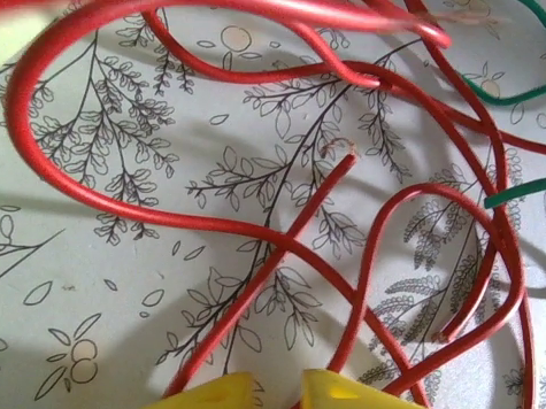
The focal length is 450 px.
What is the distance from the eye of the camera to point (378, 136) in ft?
0.44

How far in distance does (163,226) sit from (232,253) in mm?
18

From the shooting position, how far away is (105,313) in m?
0.10

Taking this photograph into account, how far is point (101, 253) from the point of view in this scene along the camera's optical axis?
99 millimetres

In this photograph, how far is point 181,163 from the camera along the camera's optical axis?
0.370ft

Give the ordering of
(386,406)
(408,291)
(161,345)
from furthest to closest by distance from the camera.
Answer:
1. (408,291)
2. (161,345)
3. (386,406)

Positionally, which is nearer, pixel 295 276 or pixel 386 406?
pixel 386 406

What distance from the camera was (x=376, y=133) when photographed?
0.442ft

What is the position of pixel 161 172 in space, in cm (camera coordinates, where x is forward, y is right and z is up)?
(11.0, -2.7, 0.8)

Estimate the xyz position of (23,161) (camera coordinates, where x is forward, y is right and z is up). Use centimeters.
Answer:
(10.1, -5.7, 1.0)

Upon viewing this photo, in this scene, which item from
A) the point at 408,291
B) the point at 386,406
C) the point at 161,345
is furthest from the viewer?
the point at 408,291

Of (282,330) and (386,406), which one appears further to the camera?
(282,330)

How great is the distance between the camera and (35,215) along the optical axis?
0.321 ft

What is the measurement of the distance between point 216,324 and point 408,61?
10.6 cm

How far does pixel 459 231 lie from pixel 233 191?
0.07 meters

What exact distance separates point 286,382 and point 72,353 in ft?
0.15

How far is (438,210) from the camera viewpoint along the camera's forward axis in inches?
5.17

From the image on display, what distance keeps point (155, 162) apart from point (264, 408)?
0.208 feet

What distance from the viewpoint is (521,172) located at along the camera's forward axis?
147 millimetres

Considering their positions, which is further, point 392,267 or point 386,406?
point 392,267

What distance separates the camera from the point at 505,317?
120 millimetres

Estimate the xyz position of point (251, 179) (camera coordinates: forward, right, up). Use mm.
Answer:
(117, -6, 6)

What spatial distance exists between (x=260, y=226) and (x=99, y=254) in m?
0.04
